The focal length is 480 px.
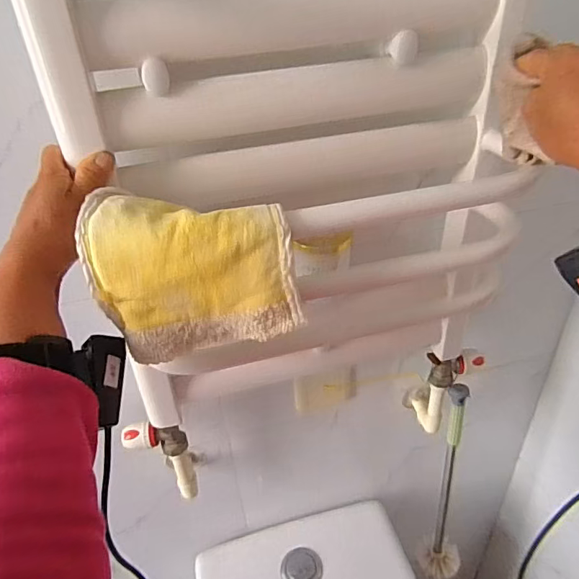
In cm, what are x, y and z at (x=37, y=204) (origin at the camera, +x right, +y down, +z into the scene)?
(-19.6, -6.6, 37.0)

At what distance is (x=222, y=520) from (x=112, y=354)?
26.35 inches

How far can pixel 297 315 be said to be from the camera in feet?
1.190

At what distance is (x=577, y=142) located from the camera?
0.332 m

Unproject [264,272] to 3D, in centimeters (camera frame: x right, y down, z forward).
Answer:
(-1.8, -1.2, 35.0)

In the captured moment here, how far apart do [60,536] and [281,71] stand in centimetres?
42.9

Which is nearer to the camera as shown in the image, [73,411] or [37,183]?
[73,411]

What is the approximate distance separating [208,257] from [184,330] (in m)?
0.063

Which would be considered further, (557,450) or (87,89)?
(557,450)

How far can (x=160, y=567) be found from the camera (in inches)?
34.22

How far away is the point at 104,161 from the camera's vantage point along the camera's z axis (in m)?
0.398

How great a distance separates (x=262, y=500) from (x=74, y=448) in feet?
2.333

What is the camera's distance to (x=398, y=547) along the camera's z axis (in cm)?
84.8

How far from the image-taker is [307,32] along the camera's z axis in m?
0.462

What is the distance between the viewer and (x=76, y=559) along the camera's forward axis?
0.258 m

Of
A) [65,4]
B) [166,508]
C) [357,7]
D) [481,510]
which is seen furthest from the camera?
[481,510]

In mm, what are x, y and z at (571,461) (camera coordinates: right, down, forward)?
(538, 330, 918)

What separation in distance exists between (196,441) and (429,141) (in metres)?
0.552

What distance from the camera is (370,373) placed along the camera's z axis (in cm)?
81.3

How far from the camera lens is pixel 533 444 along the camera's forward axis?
99.5 cm

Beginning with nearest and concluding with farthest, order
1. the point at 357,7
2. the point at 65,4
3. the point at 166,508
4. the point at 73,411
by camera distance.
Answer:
the point at 73,411 < the point at 65,4 < the point at 357,7 < the point at 166,508

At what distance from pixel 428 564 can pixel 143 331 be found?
0.842 meters

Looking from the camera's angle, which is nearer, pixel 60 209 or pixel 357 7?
pixel 60 209
